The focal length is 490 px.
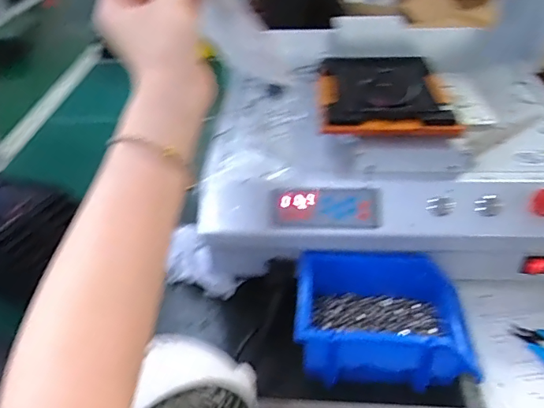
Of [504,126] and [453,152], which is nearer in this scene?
[453,152]

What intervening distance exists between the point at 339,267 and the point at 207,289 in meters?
0.168

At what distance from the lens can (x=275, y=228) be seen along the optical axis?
0.525 meters

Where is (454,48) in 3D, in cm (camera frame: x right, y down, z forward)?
(38.3, -32.6, 102.9)

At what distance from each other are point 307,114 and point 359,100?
11.6 centimetres

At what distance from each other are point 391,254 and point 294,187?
0.129 metres

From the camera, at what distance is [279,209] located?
1.741 feet

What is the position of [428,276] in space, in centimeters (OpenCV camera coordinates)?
(18.0, 8.4, 56.4)

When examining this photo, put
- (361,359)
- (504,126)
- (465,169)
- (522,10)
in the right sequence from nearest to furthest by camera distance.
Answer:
(361,359)
(465,169)
(504,126)
(522,10)

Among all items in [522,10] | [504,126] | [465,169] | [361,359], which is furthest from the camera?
[522,10]

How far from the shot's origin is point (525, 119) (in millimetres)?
641

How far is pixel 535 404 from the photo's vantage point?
1.564ft

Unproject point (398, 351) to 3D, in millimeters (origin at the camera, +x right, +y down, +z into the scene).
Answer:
(118, 138, 459)

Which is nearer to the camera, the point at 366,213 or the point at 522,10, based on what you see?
the point at 366,213

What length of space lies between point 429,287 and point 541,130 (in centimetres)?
24.5

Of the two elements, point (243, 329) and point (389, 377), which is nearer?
point (389, 377)

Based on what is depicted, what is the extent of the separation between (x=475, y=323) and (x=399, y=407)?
0.479 feet

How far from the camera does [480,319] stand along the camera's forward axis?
1.867ft

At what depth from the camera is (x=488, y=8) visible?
1.620 m

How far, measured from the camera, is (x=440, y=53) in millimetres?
1039

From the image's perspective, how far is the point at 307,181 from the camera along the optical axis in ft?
1.775

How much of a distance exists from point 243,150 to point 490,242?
29.3 cm

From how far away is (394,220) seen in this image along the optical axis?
1.708 feet
